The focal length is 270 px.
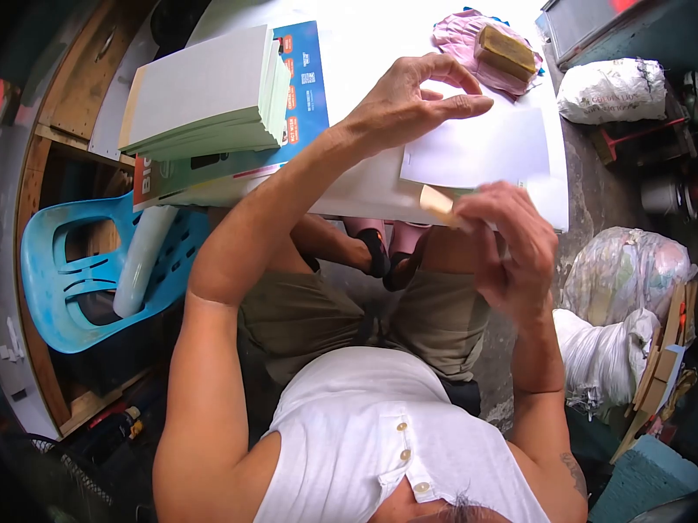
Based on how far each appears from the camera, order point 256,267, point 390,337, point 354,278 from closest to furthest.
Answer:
point 256,267
point 390,337
point 354,278

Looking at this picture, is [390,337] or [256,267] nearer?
[256,267]

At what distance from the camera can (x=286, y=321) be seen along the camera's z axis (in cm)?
45.3

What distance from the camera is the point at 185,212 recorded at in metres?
0.634

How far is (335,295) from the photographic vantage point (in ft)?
1.793

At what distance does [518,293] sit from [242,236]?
244mm

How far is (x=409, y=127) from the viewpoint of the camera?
181 mm

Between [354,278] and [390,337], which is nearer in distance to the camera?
[390,337]

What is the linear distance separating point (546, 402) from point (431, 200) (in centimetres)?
31.5

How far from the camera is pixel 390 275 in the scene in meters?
0.764

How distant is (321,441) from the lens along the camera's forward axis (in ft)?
0.692

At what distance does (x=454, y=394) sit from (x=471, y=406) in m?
0.056

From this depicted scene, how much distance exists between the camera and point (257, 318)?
45.1 centimetres

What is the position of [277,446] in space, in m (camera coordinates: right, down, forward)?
(-0.068, 0.170, 0.197)

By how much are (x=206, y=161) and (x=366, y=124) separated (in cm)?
20.4

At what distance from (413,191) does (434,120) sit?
0.108 meters

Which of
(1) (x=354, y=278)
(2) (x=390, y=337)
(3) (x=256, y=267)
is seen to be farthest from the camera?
(1) (x=354, y=278)

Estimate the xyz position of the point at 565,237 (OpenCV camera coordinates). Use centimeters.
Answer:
(115.0, -11.8, 107.8)

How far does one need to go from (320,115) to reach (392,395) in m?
0.365

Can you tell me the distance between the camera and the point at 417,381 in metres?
0.381

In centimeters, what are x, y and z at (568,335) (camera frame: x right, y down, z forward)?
(104.8, 37.0, 92.9)

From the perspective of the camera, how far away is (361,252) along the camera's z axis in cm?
66.6
